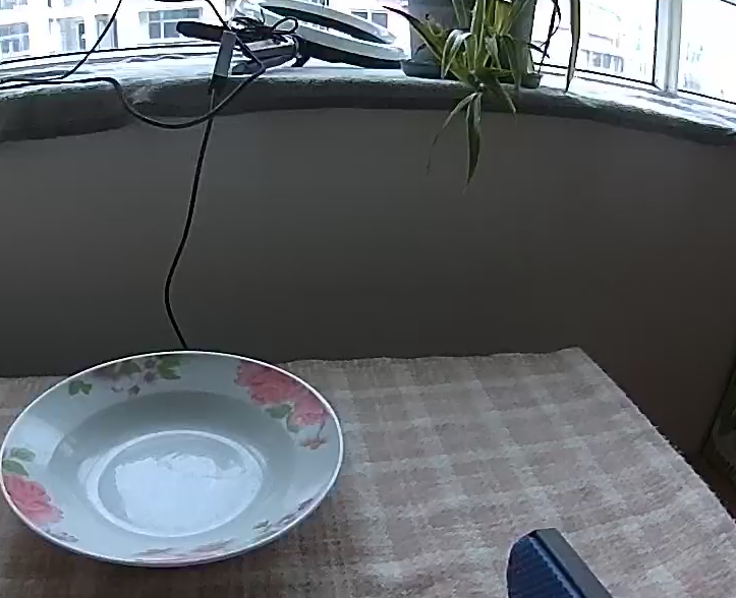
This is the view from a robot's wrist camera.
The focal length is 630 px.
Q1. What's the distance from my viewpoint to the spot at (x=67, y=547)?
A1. 8.7 inches

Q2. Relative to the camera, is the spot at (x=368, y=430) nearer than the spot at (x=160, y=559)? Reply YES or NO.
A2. NO

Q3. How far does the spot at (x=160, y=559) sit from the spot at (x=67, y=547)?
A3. 1.6 inches

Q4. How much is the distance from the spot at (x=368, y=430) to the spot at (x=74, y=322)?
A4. 11.9 inches

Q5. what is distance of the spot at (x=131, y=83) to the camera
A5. 18.6 inches

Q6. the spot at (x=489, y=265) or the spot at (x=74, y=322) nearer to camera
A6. The spot at (x=74, y=322)

